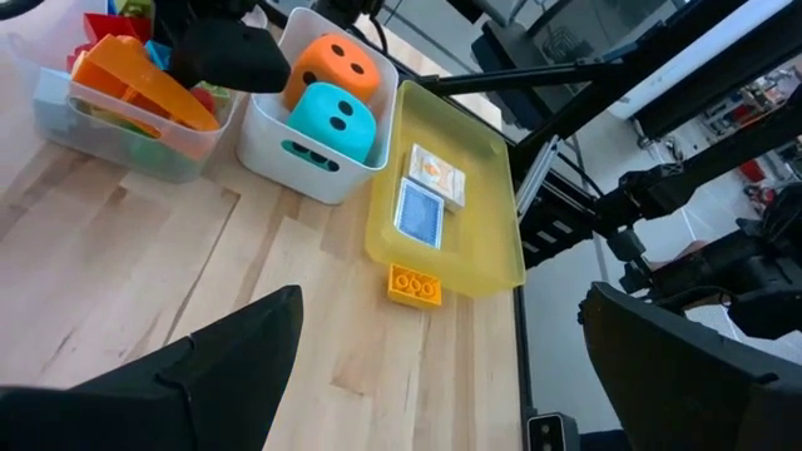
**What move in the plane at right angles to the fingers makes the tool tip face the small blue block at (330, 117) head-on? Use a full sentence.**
For a straight-on approach to the small blue block at (330, 117), shift the end effector 8.2cm left and 2.4cm up.

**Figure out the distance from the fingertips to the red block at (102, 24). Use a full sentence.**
Measured at the fingertips, my distance to the red block at (102, 24) is 40.8cm.

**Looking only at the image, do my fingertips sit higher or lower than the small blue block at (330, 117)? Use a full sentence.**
The fingertips are lower in the image.

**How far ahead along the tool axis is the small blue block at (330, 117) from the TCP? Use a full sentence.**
The along-axis distance from the fingertips to the small blue block at (330, 117) works out to 30.3cm.

